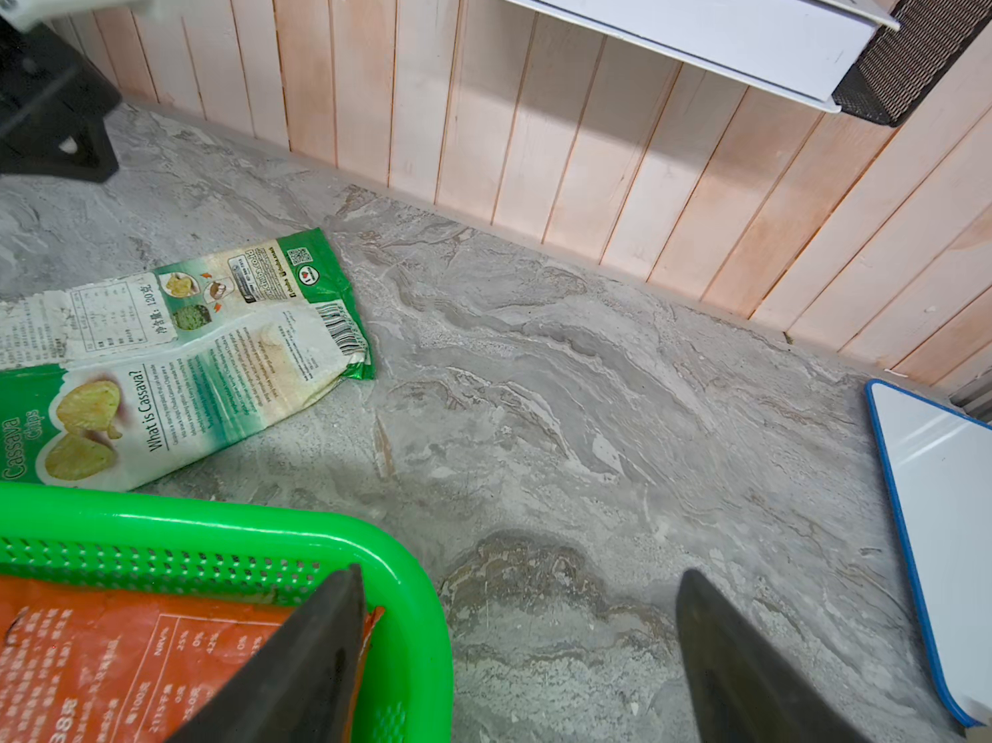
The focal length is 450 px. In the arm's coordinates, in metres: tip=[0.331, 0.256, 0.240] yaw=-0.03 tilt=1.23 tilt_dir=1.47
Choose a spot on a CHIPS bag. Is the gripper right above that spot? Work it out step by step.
CHIPS bag: pixel (92, 385)
Where the gripper would land: (448, 718)
Error right in the picture ≈ -0.274 m
Error up in the picture ≈ 0.166 m
Picture right, in the arm's axes = (cos(yaw), sin(yaw)) = (cos(-0.03), sin(-0.03)) = (1.000, -0.030)
Picture up, in the arm's axes = (-sin(yaw), cos(yaw)) = (0.030, 1.000)
Move = error right · picture right + error up · picture up = -0.274 · (1.000, -0.030) + 0.166 · (0.030, 1.000) = (-0.269, 0.174) m
Target = tip + move = (0.331, 0.256) + (-0.269, 0.174) = (0.062, 0.430) m
Distance to move = √((-0.269)² + 0.174²) = 0.320 m
Lined up (within 0.02 m)? 0.320 ≥ 0.02, so no
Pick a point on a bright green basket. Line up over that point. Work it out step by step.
Bright green basket: pixel (123, 541)
Where the gripper would land: (448, 718)
Error right in the picture ≈ -0.158 m
Error up in the picture ≈ 0.047 m
Picture right, in the arm's axes = (cos(yaw), sin(yaw)) = (cos(-0.03), sin(-0.03)) = (1.000, -0.030)
Picture up, in the arm's axes = (-sin(yaw), cos(yaw)) = (0.030, 1.000)
Move = error right · picture right + error up · picture up = -0.158 · (1.000, -0.030) + 0.047 · (0.030, 1.000) = (-0.157, 0.052) m
Target = tip + move = (0.331, 0.256) + (-0.157, 0.052) = (0.174, 0.308) m
Distance to move = √((-0.157)² + 0.052²) = 0.165 m
Lined up before the move (within 0.02 m)? 0.165 ≥ 0.02, so no
